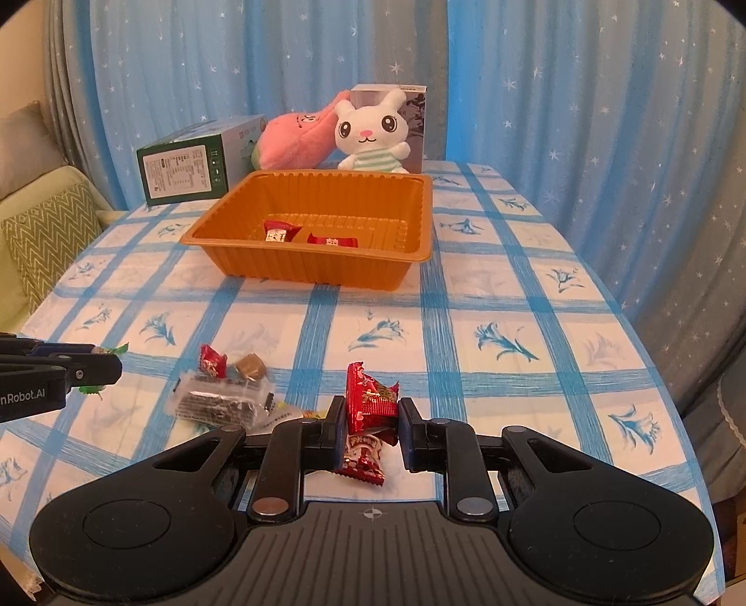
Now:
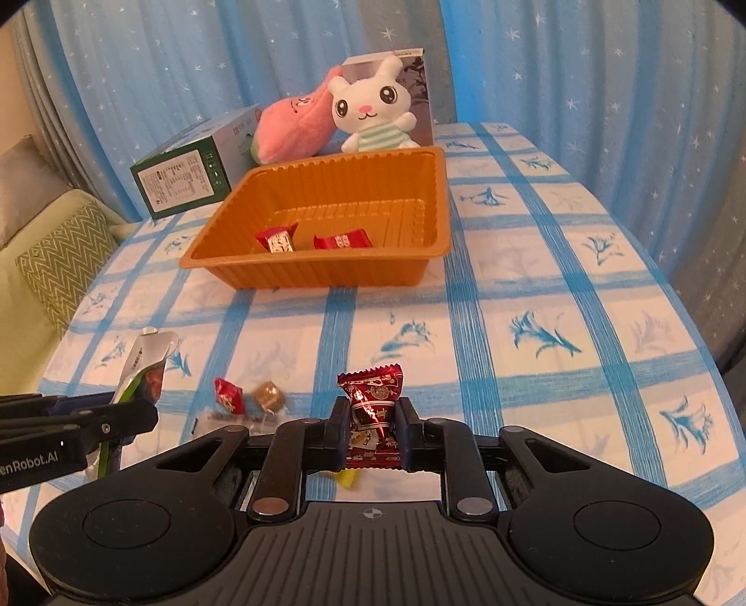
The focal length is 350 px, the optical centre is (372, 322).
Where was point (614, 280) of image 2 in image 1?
[573, 306]
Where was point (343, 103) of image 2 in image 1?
[347, 125]
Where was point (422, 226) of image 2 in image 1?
[403, 243]
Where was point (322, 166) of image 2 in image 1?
[320, 178]
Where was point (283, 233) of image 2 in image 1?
[280, 228]
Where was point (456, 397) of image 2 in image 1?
[423, 384]
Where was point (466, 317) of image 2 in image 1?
[436, 321]
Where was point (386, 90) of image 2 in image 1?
[387, 119]
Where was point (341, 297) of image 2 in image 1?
[325, 293]
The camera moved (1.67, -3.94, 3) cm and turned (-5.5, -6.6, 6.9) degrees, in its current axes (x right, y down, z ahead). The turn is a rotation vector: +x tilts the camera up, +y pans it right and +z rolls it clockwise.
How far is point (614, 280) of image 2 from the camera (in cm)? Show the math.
Match in image 1: (573, 306)
Lens distortion: too large to triangulate
Estimated depth ~ 29.8 cm
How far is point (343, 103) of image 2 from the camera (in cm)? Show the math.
Match in image 1: (347, 125)
Lens distortion: too large to triangulate
Estimated depth ~ 45.4 cm
